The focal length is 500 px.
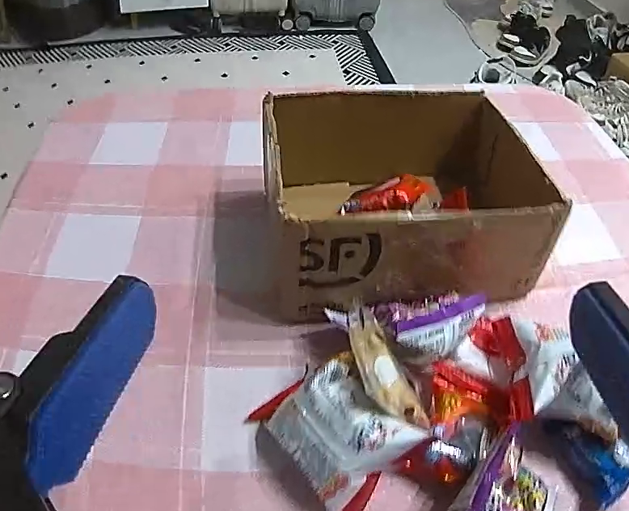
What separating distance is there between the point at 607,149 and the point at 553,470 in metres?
0.56

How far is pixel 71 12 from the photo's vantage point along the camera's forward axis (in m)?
2.02

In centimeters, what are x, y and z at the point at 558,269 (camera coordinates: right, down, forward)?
(27.0, 2.5, 51.8)

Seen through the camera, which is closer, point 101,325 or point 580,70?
point 101,325

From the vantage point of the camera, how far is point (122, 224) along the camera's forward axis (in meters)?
0.55

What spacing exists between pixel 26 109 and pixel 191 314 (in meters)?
1.86

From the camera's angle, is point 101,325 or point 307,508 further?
point 307,508

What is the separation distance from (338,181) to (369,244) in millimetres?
200

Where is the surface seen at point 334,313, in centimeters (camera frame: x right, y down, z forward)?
(1.7, 5.2, 44.7)

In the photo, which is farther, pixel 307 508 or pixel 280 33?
pixel 280 33

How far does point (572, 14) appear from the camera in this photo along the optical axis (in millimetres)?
2416

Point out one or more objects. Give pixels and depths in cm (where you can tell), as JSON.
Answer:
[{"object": "pink checked table", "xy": [116, 181], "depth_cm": 60.0}, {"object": "cardboard box", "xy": [416, 196]}]

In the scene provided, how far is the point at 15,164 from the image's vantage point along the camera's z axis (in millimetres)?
1588

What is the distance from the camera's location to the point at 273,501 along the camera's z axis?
1.200ft

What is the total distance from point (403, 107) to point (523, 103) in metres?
0.36

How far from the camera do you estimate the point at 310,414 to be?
0.36 meters

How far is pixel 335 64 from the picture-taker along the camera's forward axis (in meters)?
2.13

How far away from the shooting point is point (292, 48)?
222.4 centimetres
